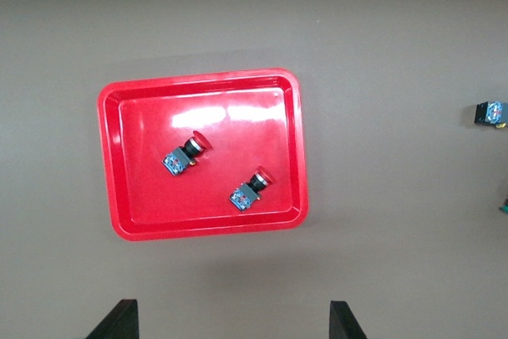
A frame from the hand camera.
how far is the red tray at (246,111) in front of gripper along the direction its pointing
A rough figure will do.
approximately 40 cm

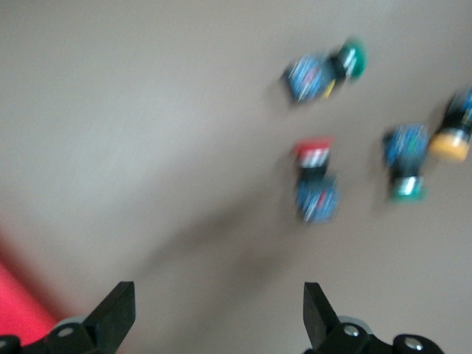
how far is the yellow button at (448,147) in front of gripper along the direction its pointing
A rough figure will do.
approximately 17 cm

